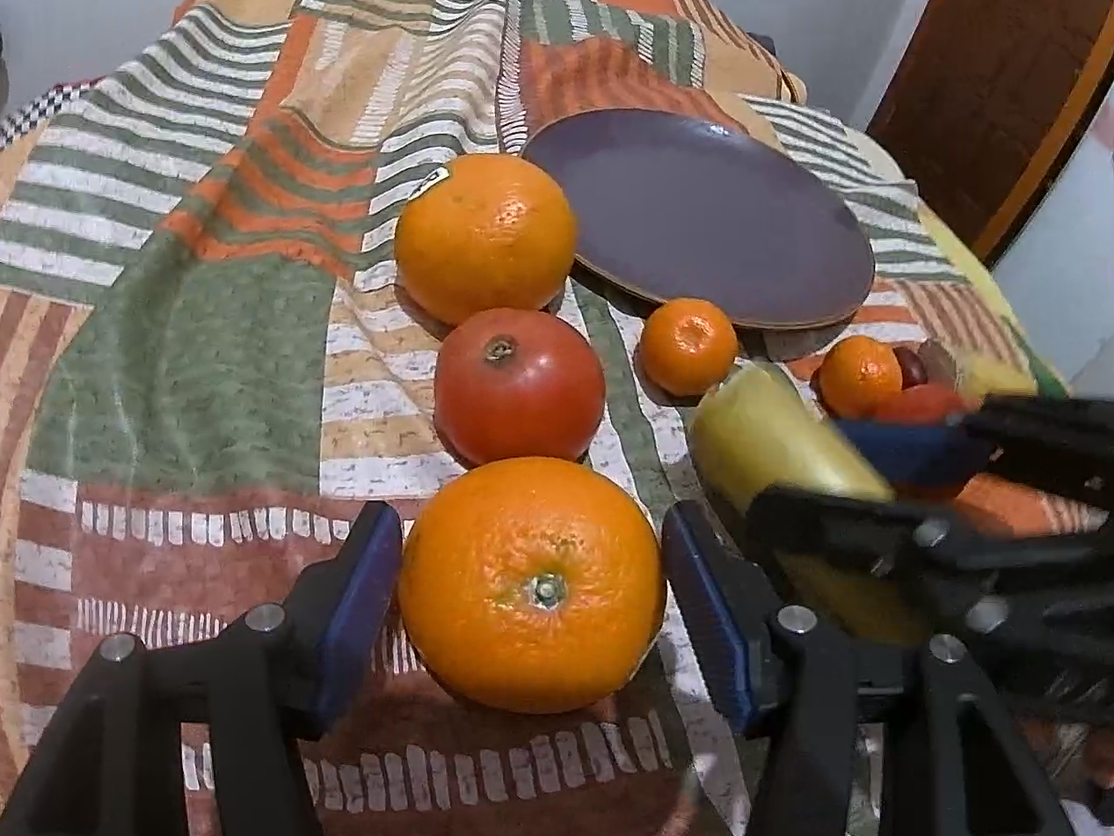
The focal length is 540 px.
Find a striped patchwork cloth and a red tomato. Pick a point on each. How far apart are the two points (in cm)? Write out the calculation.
Striped patchwork cloth: at (184, 301), depth ≈ 17.0 cm
Red tomato: at (522, 385), depth ≈ 14.2 cm
Gap in the image plane ≈ 13.2 cm
Depth gap = 17.0 − 14.2 = 2.8 cm
Total distance = √(gap in the image plane² + depth gap²) = √(13.2² + 2.8²) = 13.5 cm
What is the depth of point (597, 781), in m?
0.101
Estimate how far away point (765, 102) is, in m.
0.409
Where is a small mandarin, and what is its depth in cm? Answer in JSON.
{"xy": [689, 347], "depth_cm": 17.8}
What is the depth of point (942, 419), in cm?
12.9
